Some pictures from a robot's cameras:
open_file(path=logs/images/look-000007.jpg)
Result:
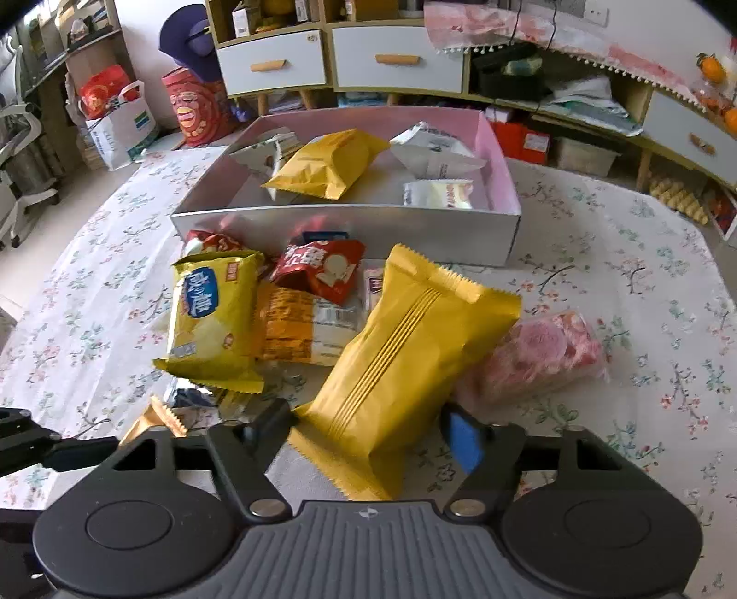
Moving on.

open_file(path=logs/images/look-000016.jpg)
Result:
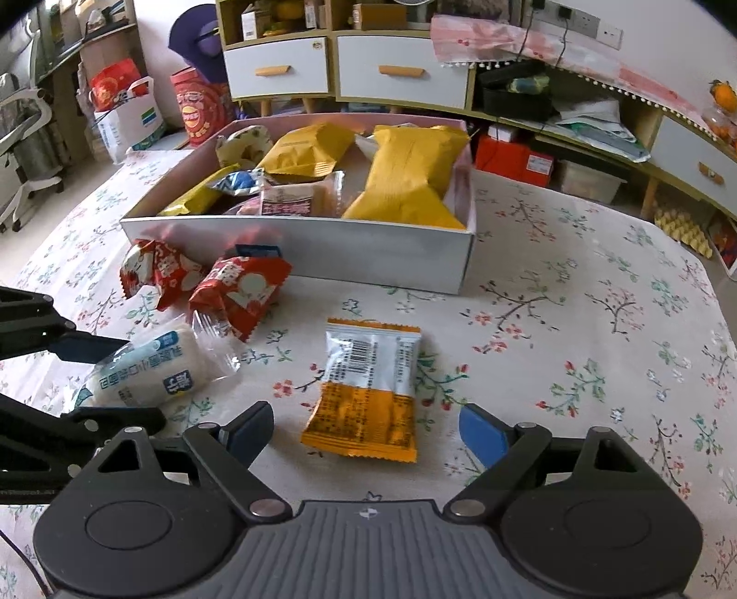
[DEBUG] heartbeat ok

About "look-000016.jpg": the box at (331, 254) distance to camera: 19.2 cm
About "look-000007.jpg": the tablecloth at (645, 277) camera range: 21.7 cm
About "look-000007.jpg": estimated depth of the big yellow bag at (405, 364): 12.4 cm
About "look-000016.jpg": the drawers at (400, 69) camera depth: 71.6 cm
